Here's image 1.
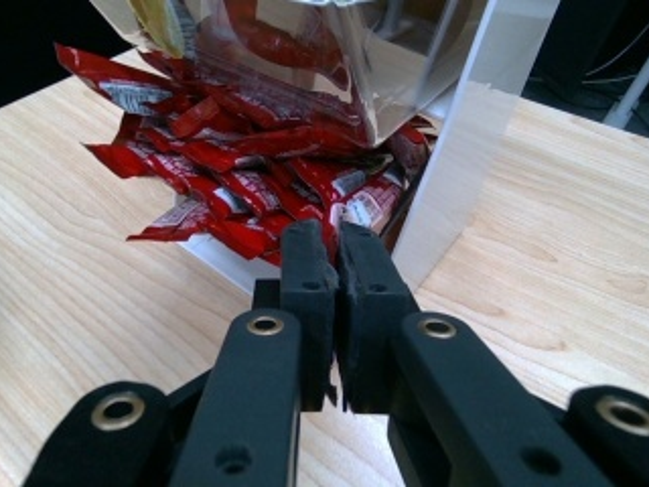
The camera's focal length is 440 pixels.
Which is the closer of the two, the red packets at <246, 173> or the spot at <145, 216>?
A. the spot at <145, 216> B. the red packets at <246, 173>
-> B
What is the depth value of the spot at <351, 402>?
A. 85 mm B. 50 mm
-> A
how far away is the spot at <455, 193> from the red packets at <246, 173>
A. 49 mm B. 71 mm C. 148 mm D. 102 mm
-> D
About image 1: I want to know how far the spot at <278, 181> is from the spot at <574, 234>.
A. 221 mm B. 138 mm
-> A
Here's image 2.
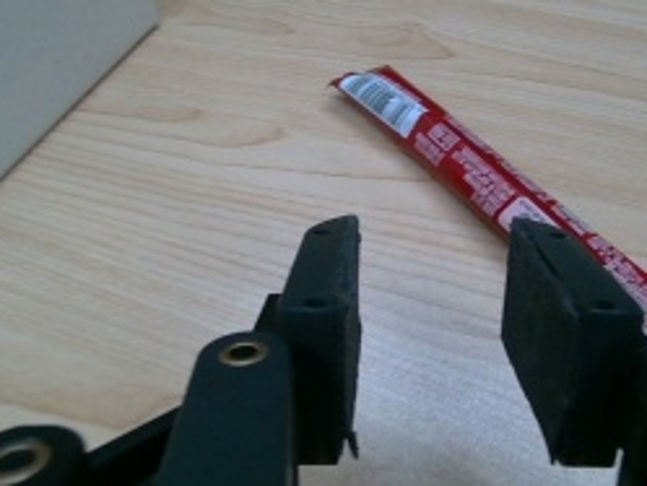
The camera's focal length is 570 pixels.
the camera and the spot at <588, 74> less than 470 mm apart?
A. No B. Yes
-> B
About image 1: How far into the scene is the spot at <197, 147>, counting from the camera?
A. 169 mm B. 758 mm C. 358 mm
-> A
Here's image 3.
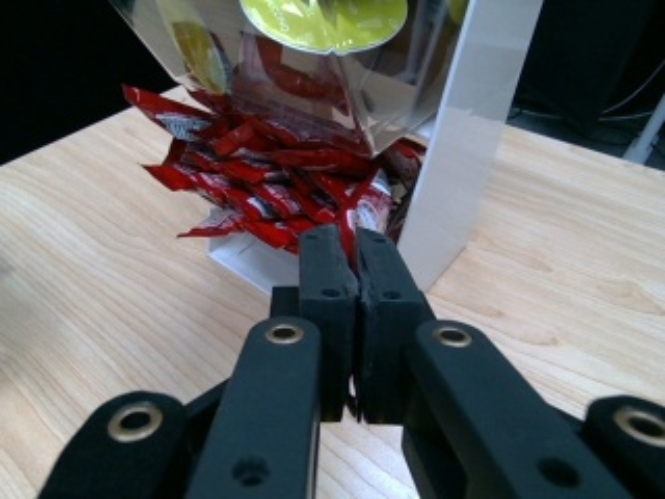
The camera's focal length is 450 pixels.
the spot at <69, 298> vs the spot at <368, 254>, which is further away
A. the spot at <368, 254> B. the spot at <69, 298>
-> B
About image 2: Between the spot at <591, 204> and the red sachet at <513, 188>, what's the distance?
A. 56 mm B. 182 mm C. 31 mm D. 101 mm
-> C
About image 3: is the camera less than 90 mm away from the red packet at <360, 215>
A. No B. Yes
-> A
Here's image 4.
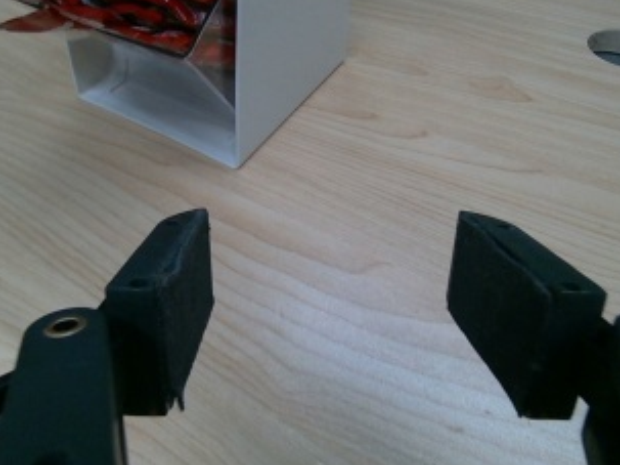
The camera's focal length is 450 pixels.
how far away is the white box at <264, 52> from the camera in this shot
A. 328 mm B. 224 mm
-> B
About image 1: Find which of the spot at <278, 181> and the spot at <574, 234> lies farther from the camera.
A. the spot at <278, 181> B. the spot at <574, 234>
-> B
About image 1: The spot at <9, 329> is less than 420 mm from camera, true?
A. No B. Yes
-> B
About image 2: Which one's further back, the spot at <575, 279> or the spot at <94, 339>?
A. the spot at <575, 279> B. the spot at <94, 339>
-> B
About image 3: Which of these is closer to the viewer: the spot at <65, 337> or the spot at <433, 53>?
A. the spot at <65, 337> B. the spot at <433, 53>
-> B
